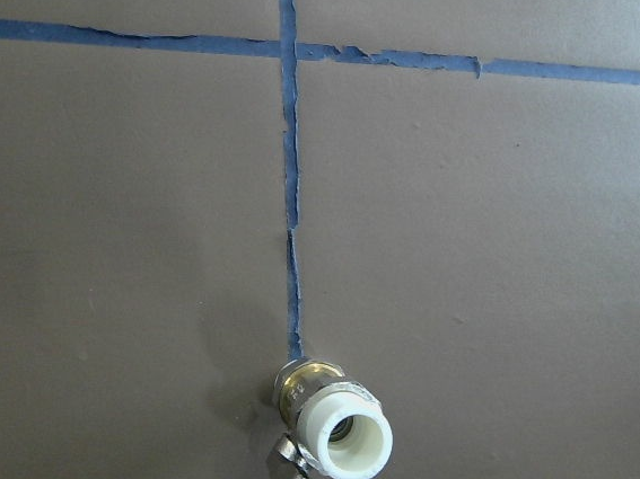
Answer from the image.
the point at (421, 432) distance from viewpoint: 0.326 meters
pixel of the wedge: not in view
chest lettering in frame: no
